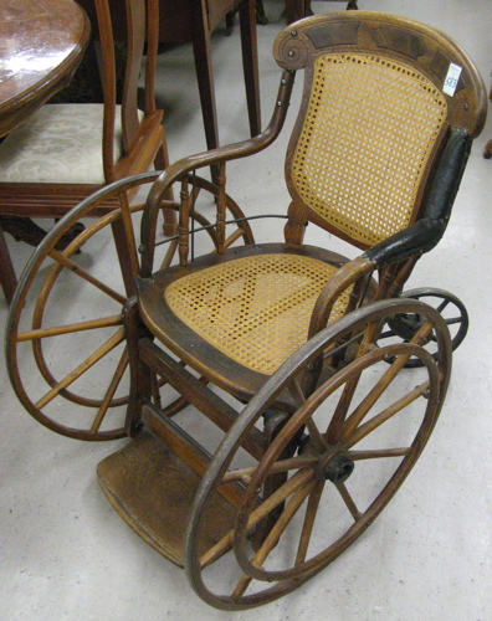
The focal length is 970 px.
### The antique wooden wheelchair at (265, 319) — how long is it, in cm? Just the number.
114

### distance from camera to the caned backrest at (372, 118), in cm? Just the number.
190

### Any idea how wide the caned backrest at (372, 118) is, in cm? Just the number.
44

### What's the end-to-end length of the large spoked wheel at (324, 458), in cm? Just the number.
67

### How far is the antique wooden wheelchair at (265, 319) from me, looking through this camera, in cm? Just the number.
185

